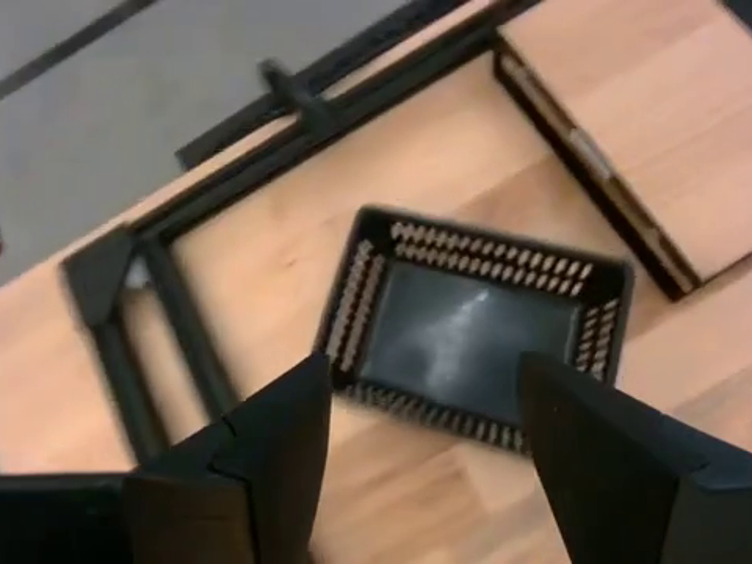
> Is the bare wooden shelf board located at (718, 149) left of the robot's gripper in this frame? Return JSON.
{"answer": false}
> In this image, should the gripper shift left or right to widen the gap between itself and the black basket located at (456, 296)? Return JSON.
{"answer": "left"}
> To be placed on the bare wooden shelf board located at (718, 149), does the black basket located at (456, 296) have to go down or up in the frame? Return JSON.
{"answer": "up"}
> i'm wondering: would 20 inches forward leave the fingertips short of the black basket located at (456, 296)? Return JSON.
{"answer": false}
